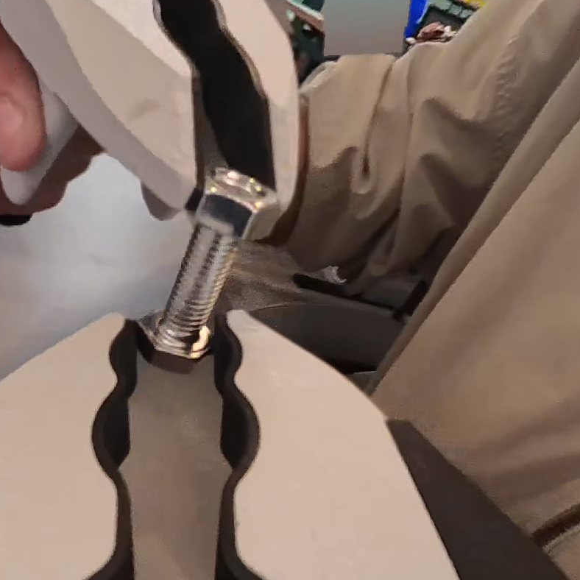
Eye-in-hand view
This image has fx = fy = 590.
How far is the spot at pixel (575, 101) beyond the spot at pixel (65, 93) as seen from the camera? 25.8 centimetres.
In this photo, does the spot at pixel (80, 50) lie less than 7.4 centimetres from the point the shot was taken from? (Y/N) N.
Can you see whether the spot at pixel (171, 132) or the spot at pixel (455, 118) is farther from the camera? The spot at pixel (455, 118).
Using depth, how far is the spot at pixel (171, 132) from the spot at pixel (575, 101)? 31.8 centimetres.
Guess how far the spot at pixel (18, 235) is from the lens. 38.2 centimetres.
